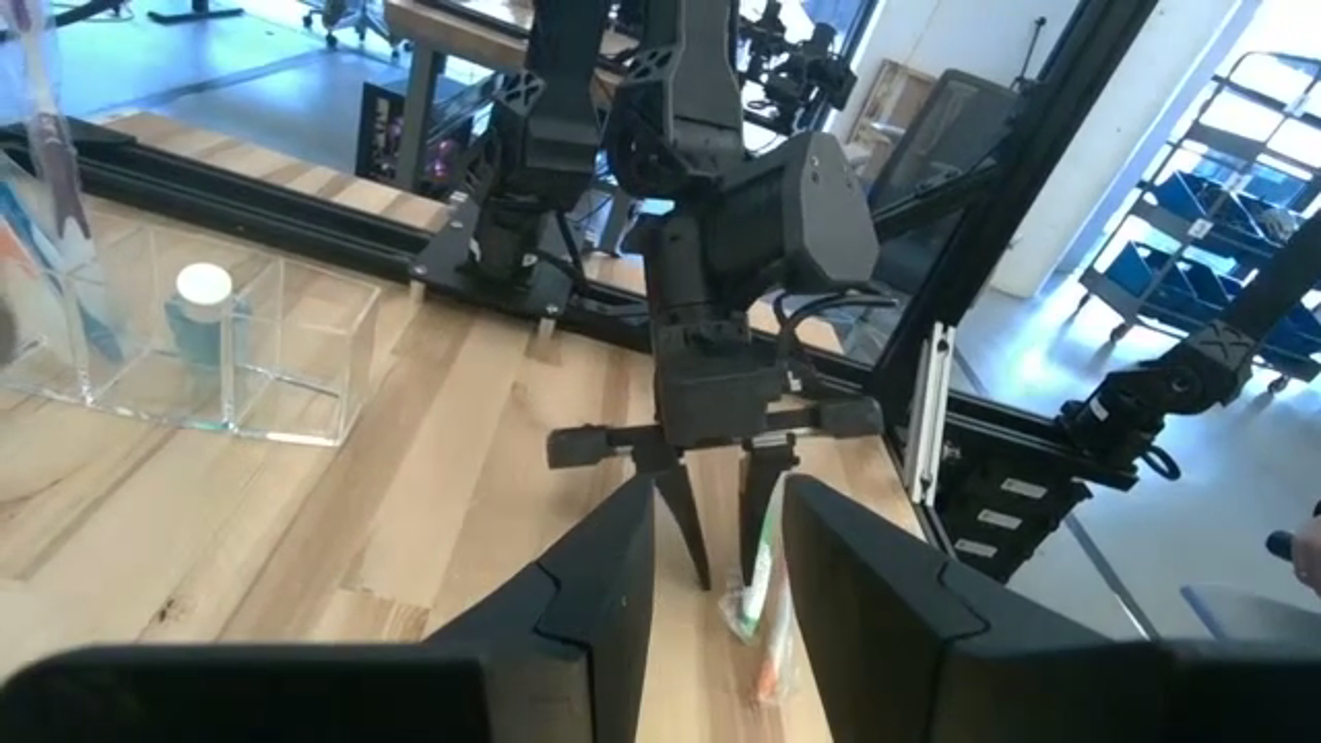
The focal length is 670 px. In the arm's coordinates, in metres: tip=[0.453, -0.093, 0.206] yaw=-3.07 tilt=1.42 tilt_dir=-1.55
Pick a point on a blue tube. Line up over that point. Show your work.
Blue tube: at (203, 310)
Where the gripper would land: below the picture
Offset right in the picture ~ -0.205 m
Offset up in the picture ~ 0.210 m
Picture right, in the arm's axes = (cos(yaw), sin(yaw)) = (cos(-3.07), sin(-3.07)) = (-0.997, -0.072)
Picture up, in the arm's axes = (-sin(yaw), cos(yaw)) = (0.072, -0.997)
Move = offset right * picture right + offset up * picture up = -0.205 * (-0.997, -0.072) + 0.210 * (0.072, -0.997) = (0.220, -0.195) m
New position = tip + move = (0.453, -0.093) + (0.220, -0.195) = (0.673, -0.288) m
Distance to move = sqrt(0.220**2 + (-0.195)**2) = 0.294 m
Lined up before the move (within 0.02 m)? 0.294 >= 0.02, so no
